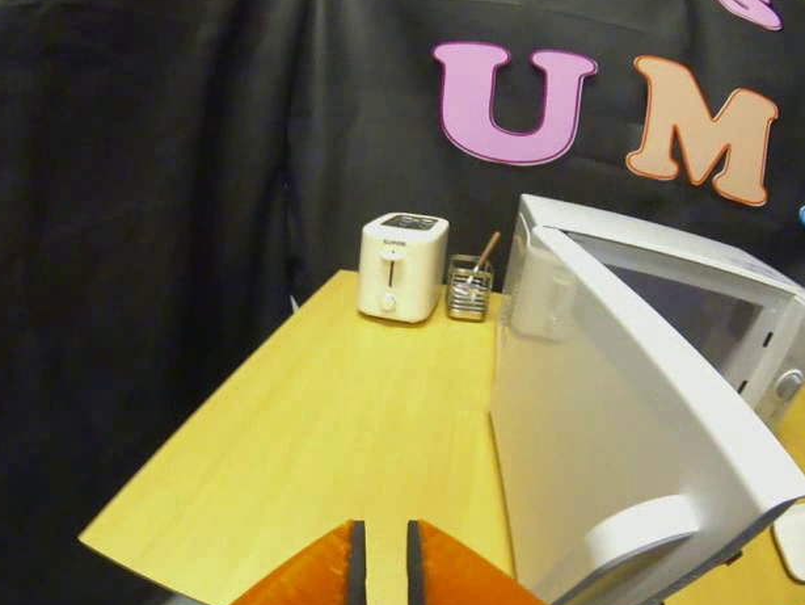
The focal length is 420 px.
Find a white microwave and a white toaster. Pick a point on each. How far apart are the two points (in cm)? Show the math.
White microwave: at (725, 310), depth ≈ 38.8 cm
White toaster: at (403, 264), depth ≈ 61.2 cm
Difference across the image ≈ 40.3 cm
Depth difference = 61.2 - 38.8 = 22.4 cm
Total distance = sqrt(difference across the image^2 + depth difference^2) = sqrt(40.3^2 + 22.4^2) = 46.1 cm
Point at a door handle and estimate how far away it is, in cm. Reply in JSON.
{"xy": [629, 528], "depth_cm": 11.9}
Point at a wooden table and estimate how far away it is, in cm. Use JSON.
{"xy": [333, 429], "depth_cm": 43.7}
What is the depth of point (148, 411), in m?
0.611
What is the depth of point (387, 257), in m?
0.610
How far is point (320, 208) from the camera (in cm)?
82.1
